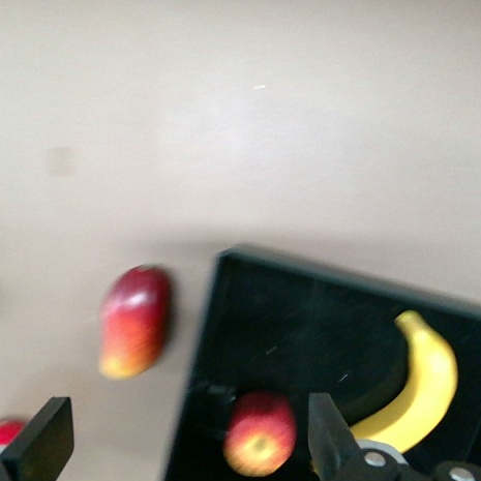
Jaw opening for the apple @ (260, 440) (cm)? 6.8
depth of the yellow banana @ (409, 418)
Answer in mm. 379
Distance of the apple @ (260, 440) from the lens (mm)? 385
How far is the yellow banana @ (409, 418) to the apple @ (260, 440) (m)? 0.144
